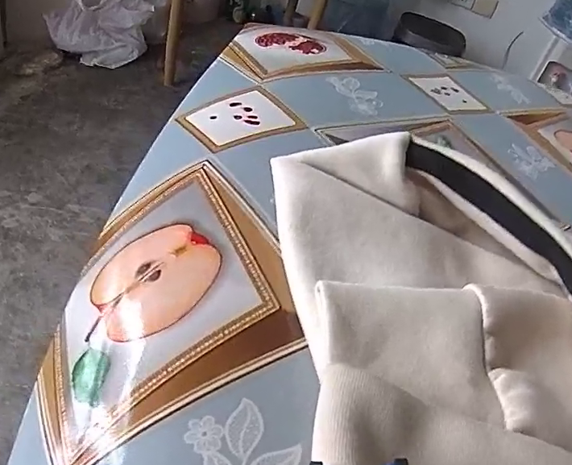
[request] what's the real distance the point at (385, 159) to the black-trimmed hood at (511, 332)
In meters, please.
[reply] 0.101 m.
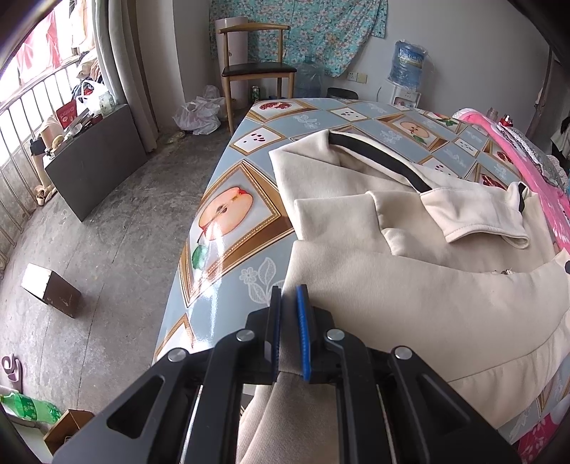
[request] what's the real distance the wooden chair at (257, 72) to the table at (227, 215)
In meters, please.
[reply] 1.120 m.
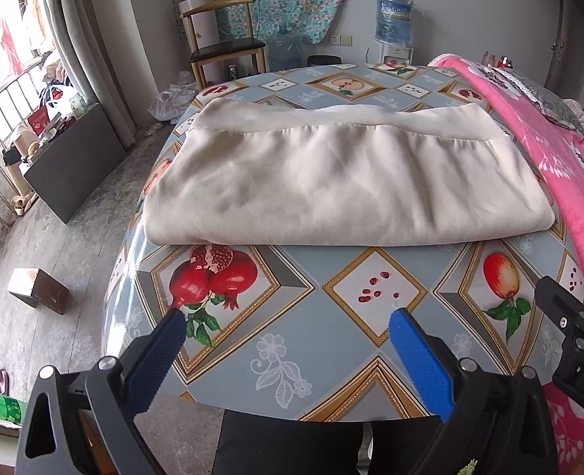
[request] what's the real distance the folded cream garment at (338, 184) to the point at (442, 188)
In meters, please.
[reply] 0.115 m.
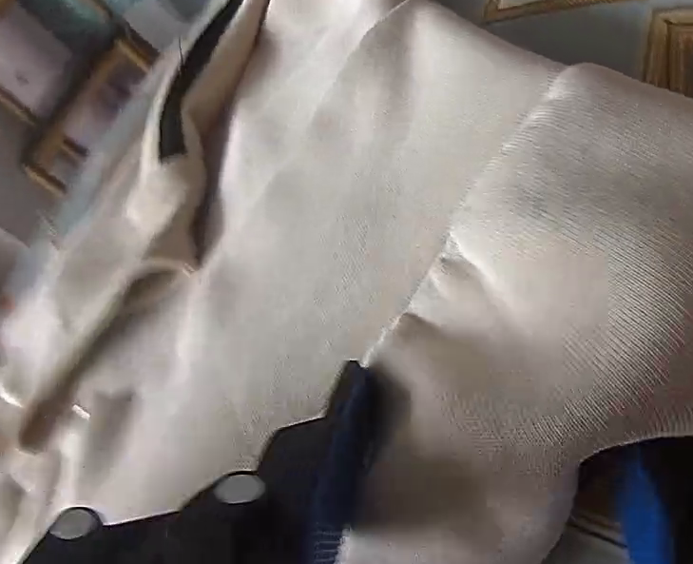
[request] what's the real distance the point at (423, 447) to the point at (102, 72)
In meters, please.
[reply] 1.282 m.
